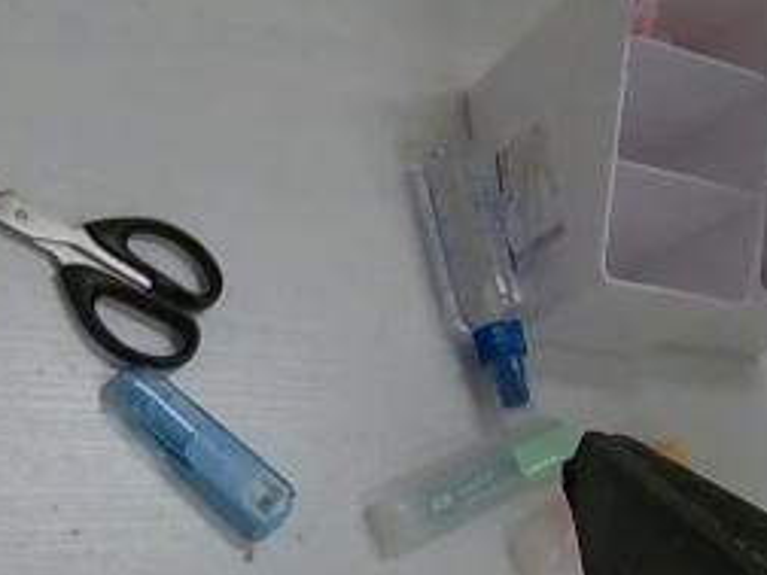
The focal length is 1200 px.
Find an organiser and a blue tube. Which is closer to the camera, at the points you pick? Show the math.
Organiser: at (713, 162), depth ≈ 57.6 cm
Blue tube: at (193, 454), depth ≈ 45.1 cm
Comparison: 45.1 < 57.6
Closer: blue tube
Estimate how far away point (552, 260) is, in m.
0.534
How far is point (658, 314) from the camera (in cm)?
54.9
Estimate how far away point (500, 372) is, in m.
0.532
